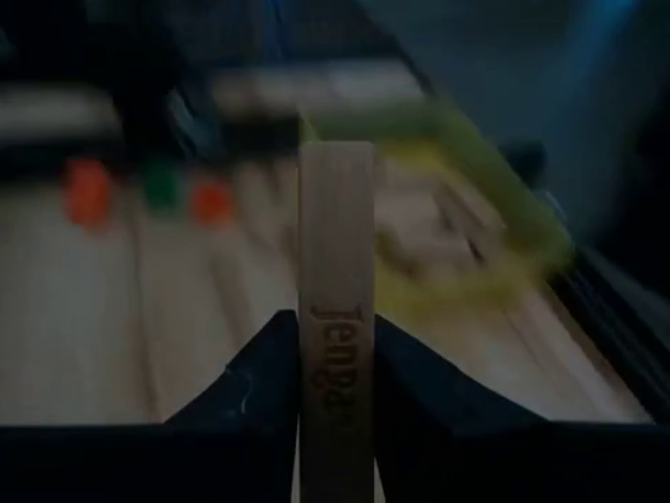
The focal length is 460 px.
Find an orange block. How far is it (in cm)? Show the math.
Location: (87, 173)
Opposite edges: (67, 194), (110, 194)
Size in pixels = 110 - 67 = 43 px
Real size ≈ 4.2 cm
Depth = focal length * real size / size in pixels = 460 * 4.2 / 43 = 44.9 cm
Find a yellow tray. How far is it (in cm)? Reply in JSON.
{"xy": [422, 133], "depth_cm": 58.0}
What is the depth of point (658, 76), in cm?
258.3
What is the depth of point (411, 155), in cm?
56.7
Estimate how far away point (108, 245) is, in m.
0.439
